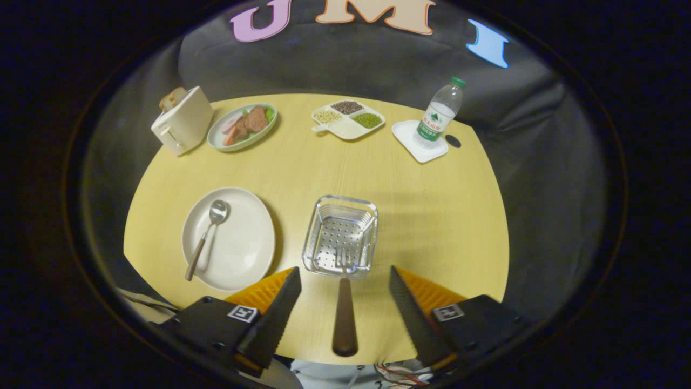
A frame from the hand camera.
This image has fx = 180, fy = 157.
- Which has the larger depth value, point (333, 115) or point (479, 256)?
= point (333, 115)
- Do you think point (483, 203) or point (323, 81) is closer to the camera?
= point (483, 203)
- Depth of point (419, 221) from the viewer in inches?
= 12.8
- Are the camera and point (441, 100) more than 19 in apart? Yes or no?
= no
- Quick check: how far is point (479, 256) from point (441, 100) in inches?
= 15.2
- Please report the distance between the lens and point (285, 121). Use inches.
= 16.5
